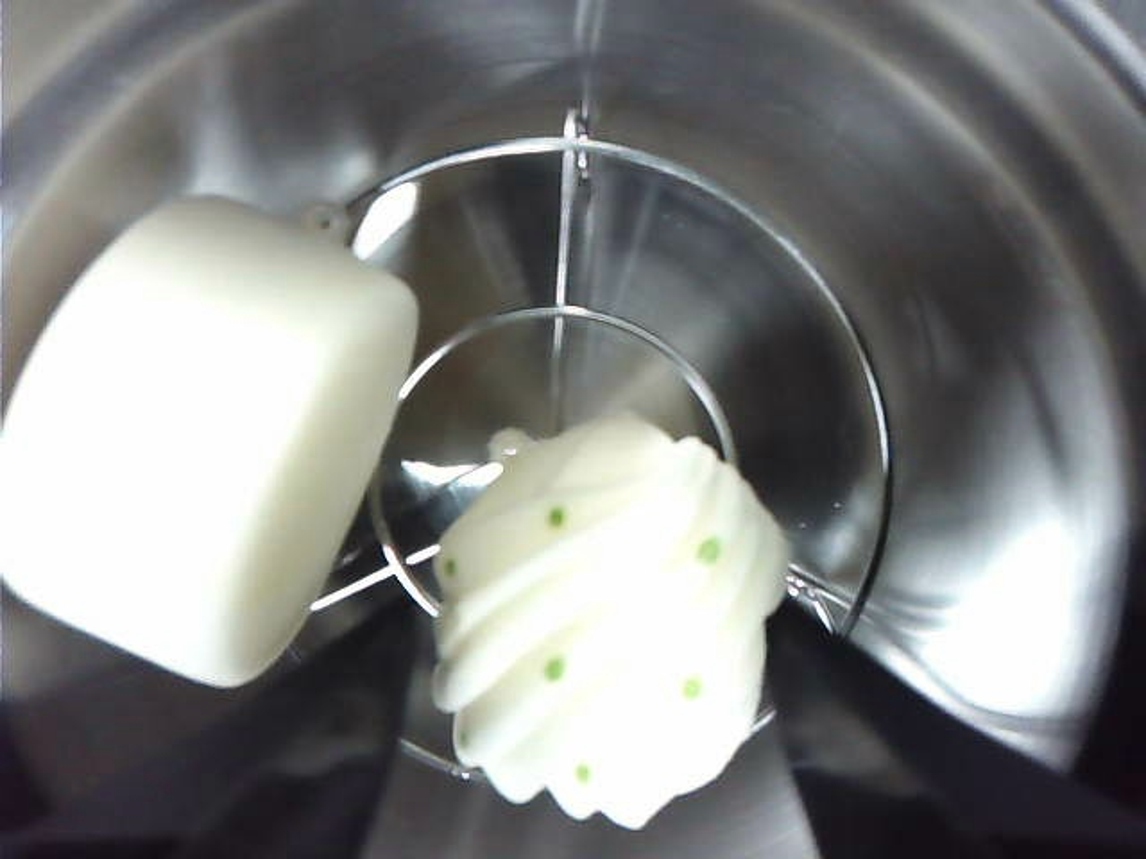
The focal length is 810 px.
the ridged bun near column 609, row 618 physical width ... 0.04 metres
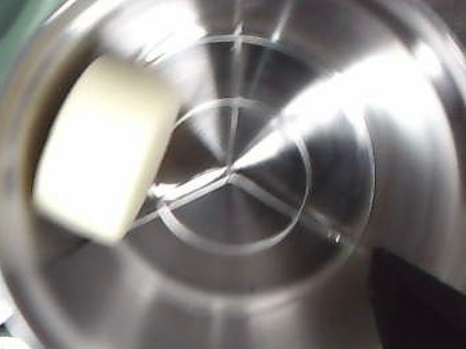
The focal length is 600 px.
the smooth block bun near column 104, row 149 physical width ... 0.04 metres
